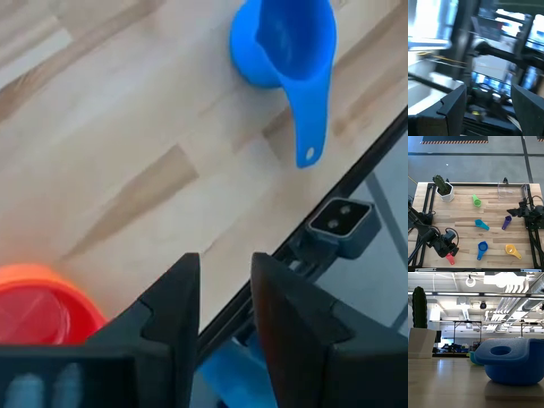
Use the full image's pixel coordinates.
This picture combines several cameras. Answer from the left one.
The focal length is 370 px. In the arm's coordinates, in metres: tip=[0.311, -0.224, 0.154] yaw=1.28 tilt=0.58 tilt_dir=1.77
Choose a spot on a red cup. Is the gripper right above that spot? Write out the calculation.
Red cup: at (12, 320)
Going straight down, the gripper lands at: (91, 218)
Gap right in the picture ≈ -0.051 m
Gap up in the picture ≈ -0.059 m
Picture right, in the arm's axes = (cos(yaw), sin(yaw)) = (cos(1.28), sin(1.28)) = (0.287, 0.958)
Picture up, in the arm's axes = (-sin(yaw), cos(yaw)) = (-0.958, 0.287)
Move = gap right · picture right + gap up · picture up = -0.051 · (0.287, 0.958) + (-0.059) · (-0.958, 0.287) = (0.042, -0.066) m
New position = tip + move = (0.311, -0.224) + (0.042, -0.066) = (0.353, -0.290) m
Length of the move = √(0.042² + (-0.066)²) = 0.078 m
Lined up (within 0.02 m)? 0.078 ≥ 0.02, so no
